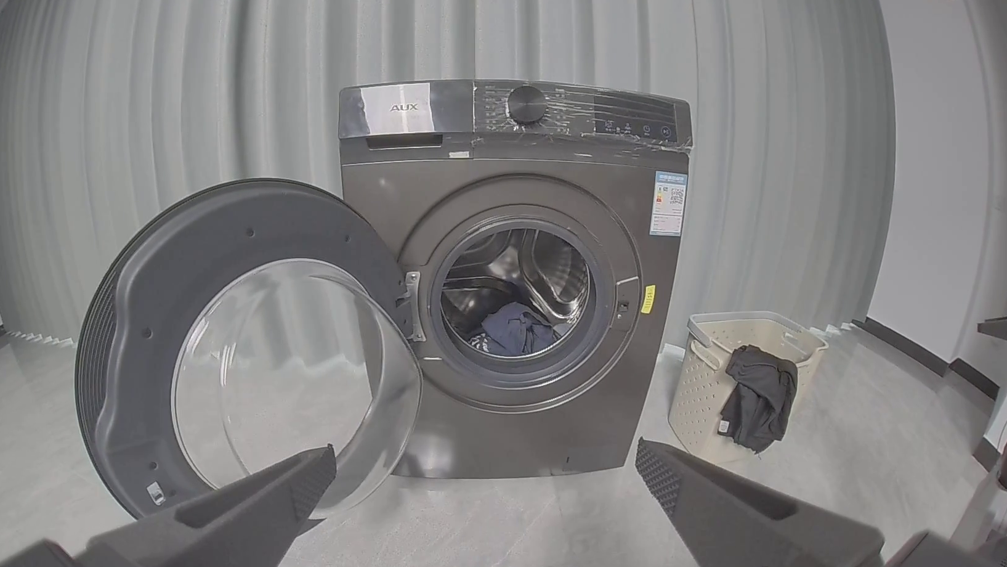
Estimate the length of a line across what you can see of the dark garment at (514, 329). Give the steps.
Real size ≈ 17.2 cm
Opposite edges: (483, 330), (552, 328)
Size in the image = √((552 − 483)² + (330 − 328)²) = 69 px
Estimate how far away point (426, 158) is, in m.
0.465
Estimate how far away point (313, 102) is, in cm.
87.0
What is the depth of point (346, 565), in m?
0.484
